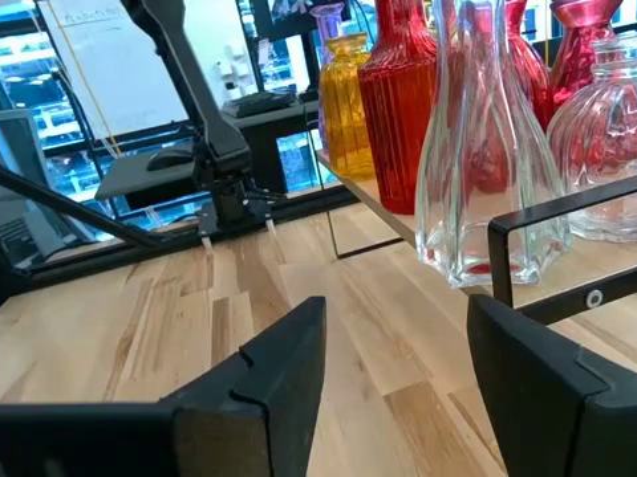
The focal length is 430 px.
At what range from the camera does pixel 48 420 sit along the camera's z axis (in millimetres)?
37

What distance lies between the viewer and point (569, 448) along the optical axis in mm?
61

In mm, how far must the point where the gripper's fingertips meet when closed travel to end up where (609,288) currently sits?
101

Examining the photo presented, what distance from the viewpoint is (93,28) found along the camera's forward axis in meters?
3.053

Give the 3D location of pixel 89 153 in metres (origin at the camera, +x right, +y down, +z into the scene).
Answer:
(-1.673, -0.630, 3.330)

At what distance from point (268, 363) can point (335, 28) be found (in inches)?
13.35

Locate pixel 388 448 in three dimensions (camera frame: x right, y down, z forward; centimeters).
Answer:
(4.7, 14.0, 28.3)

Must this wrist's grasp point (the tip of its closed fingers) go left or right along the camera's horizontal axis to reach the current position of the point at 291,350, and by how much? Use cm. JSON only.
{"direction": "left", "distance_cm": 2.5}

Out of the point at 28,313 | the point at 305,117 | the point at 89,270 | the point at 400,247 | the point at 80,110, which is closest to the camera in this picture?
the point at 400,247

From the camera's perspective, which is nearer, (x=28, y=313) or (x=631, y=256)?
(x=631, y=256)

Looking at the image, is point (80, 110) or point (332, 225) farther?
point (80, 110)

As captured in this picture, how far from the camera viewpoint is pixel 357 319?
0.434m

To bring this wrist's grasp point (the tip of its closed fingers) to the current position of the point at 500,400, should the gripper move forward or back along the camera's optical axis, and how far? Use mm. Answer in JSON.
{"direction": "back", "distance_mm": 24}

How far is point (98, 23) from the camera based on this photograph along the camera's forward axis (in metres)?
3.046

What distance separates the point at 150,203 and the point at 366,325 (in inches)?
33.15

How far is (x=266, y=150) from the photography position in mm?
1161

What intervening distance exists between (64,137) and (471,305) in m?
3.762

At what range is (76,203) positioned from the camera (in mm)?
718

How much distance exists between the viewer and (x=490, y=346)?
8.8 centimetres

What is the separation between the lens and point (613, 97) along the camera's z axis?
16.7cm

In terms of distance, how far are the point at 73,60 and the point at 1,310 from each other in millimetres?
3019

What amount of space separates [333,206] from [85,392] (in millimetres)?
482

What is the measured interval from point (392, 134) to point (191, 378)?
294 mm

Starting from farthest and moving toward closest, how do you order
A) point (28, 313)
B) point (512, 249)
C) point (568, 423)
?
point (28, 313) > point (512, 249) > point (568, 423)

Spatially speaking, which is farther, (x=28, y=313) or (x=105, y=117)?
(x=105, y=117)

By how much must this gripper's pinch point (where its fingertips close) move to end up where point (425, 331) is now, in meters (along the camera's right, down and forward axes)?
(0.078, 0.067, 0.282)

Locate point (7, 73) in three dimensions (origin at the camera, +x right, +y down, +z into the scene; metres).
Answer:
(-2.087, -1.114, 3.097)
